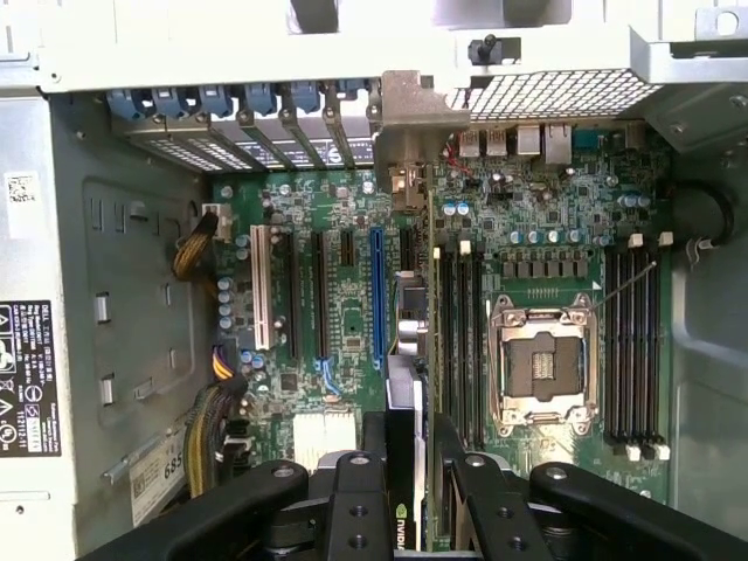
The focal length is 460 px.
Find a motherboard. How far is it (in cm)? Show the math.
Pixel: (546, 257)
Opposite edges: (217, 315), (670, 315)
Size in pixels = 670 - 217 = 453 px
Physical size ≈ 31.9 cm
Depth = focal length * physical size / size in pixels = 460 * 31.9 / 453 = 32.4 cm
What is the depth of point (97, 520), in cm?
20.7
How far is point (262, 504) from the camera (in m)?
0.096
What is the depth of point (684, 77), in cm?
18.4
